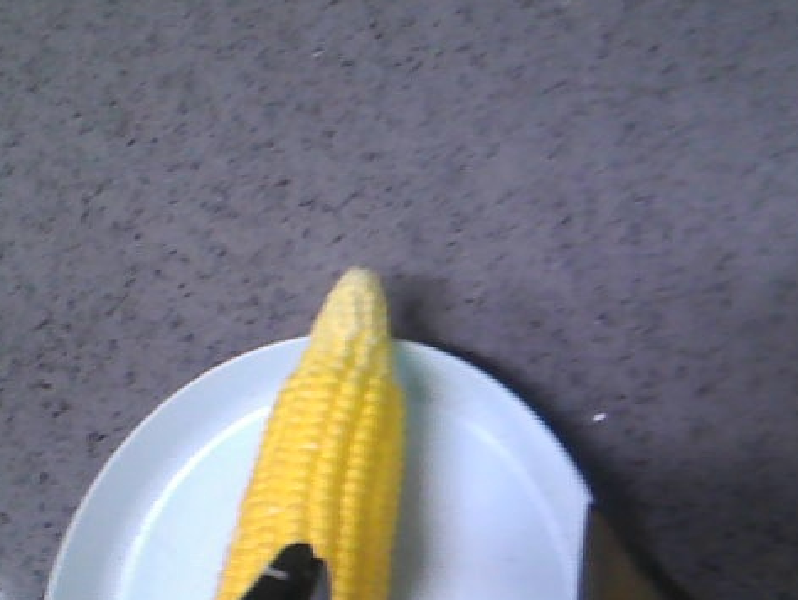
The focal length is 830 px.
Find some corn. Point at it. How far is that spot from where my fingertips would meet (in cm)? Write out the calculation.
Where the fingertips would meet: at (462, 599), depth: about 11.7 cm
Corn: at (324, 487), depth: about 22.0 cm
Forward = object depth - fingertip depth = 22.0 - 11.7 = 10.3 cm
Right of the fingertips: about -3.4 cm
Down from the fingertips: about -0.1 cm
Total distance = sqrt(forward^2 + right^2 + down^2) = sqrt(10.3^2 + (-3.4)^2 + (-0.1)^2) = 10.8 cm
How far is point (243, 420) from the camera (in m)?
0.277
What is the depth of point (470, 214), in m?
0.284
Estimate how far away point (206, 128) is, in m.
0.320
